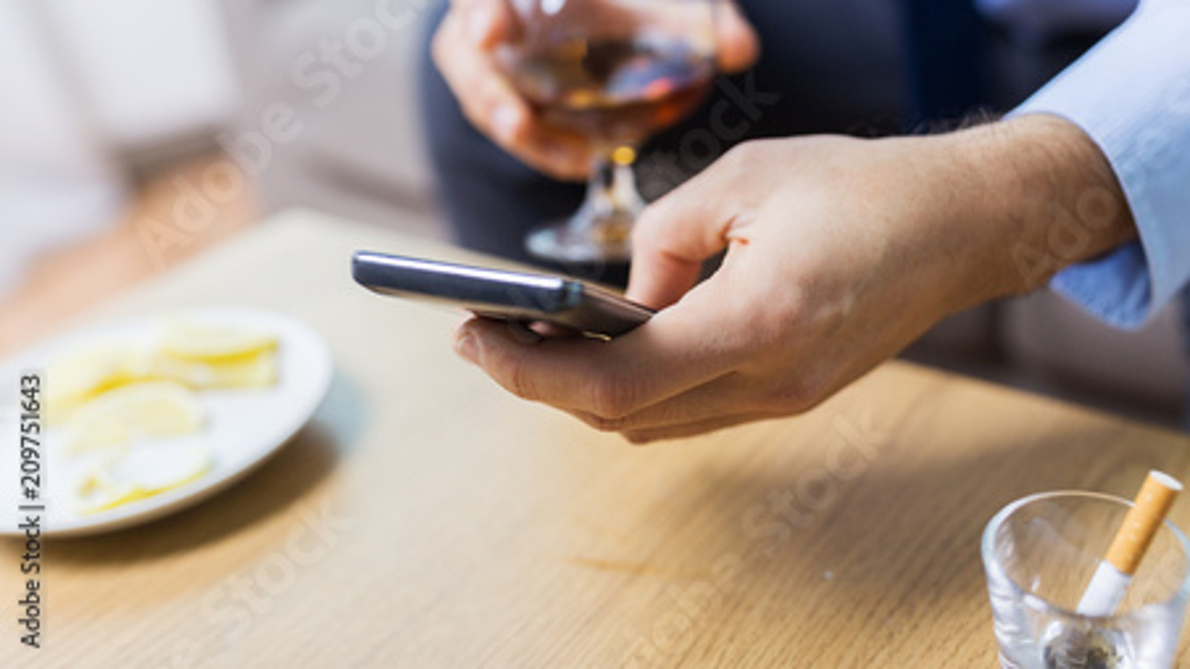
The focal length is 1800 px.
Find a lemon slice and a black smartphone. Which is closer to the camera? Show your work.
Lemon slice: at (132, 417), depth ≈ 70.5 cm
Black smartphone: at (501, 293), depth ≈ 54.8 cm
Depths: 54.8 < 70.5
Closer: black smartphone
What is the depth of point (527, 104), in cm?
85.0
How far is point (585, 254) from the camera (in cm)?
83.4
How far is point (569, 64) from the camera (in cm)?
82.5
